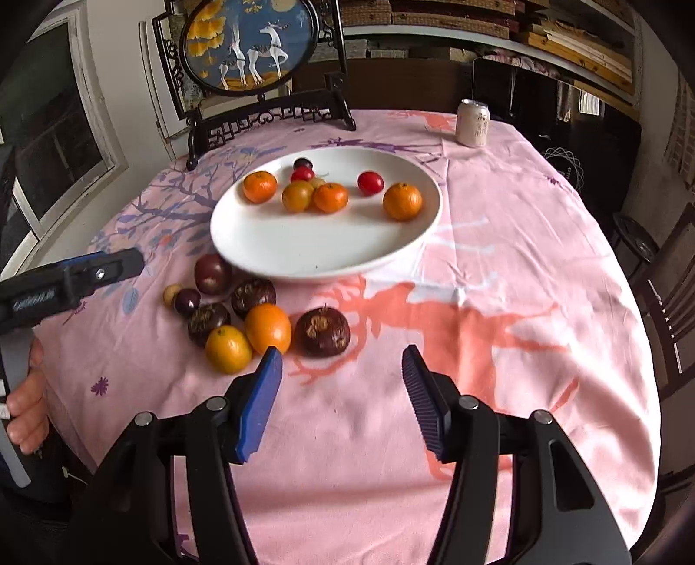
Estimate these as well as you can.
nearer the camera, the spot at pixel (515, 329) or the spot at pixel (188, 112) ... the spot at pixel (515, 329)
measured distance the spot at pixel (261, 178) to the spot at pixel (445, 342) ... 27.4 cm
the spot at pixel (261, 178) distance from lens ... 30.2 cm
